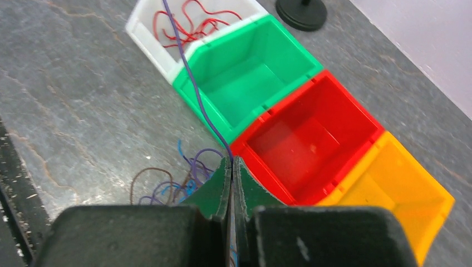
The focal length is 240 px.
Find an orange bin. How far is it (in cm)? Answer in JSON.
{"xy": [389, 183], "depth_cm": 36.1}
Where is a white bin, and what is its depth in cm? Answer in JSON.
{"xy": [164, 57], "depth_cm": 34.3}
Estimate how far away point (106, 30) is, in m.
0.39
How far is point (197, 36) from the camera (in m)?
0.42
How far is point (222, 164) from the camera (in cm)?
12.8
